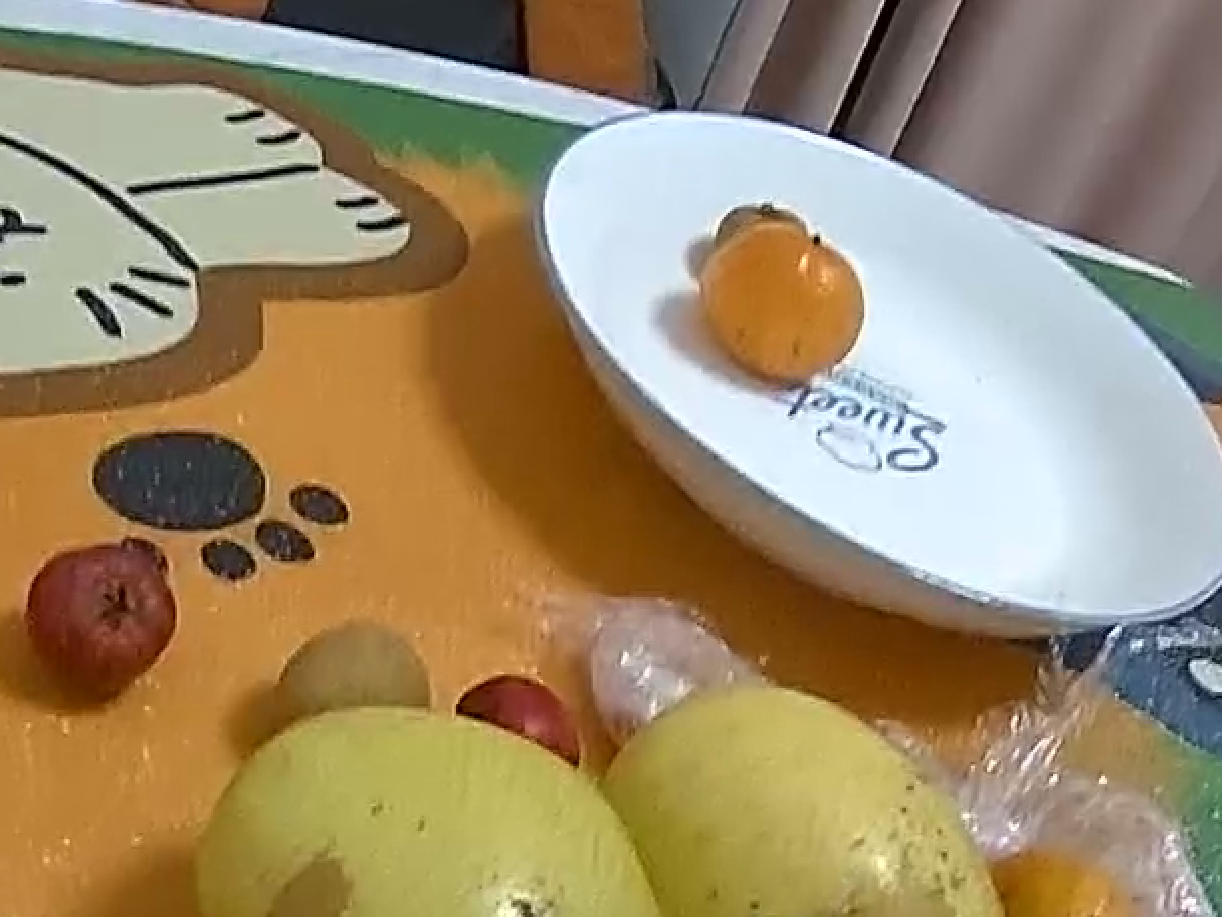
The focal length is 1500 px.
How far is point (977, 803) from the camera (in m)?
0.283
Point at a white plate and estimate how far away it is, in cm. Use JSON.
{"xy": [1005, 467], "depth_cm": 39.7}
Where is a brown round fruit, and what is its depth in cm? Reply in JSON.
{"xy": [358, 666], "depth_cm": 26.5}
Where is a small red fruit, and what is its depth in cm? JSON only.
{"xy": [101, 604], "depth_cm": 26.0}
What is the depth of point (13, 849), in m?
0.245
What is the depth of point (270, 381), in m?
0.350
